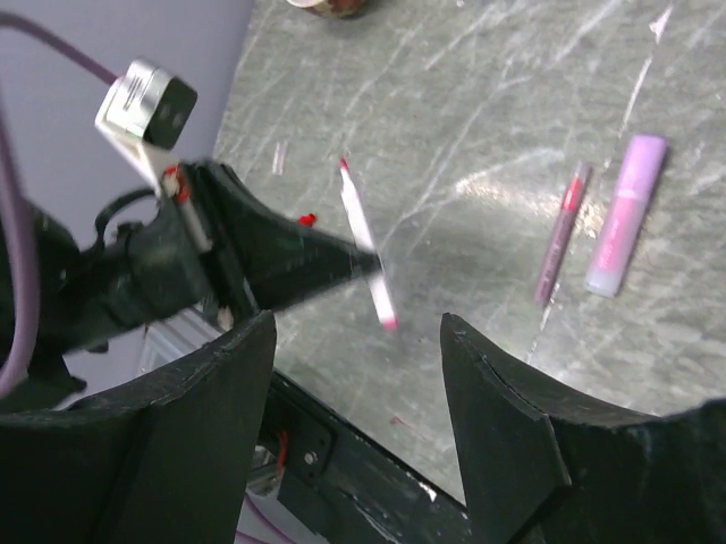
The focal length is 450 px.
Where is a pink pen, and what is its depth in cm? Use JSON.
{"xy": [639, 172], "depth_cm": 31.3}
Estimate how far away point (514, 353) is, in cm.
37.2
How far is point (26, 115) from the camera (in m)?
0.491
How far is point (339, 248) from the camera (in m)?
0.275
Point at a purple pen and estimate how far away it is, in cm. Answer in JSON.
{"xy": [575, 192], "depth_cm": 34.6}
